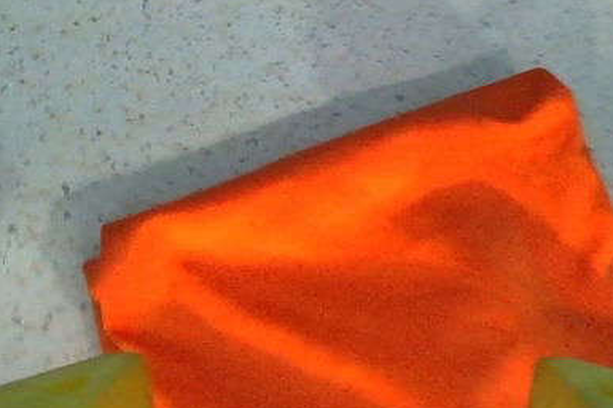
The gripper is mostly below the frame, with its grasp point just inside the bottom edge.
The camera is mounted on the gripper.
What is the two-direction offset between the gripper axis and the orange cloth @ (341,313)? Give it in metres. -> right 0.001 metres / down 0.094 metres
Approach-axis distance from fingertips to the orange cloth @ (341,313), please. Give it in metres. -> 0.126 metres
